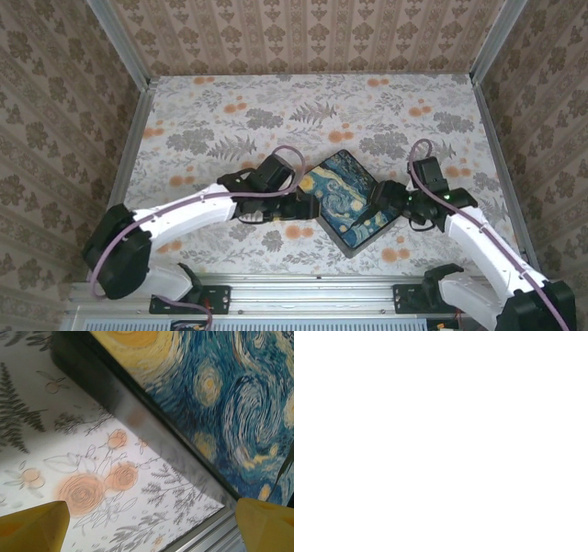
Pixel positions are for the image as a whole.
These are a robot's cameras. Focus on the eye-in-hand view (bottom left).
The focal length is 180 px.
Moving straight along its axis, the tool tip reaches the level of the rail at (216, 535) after 5 inches.
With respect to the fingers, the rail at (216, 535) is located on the right.
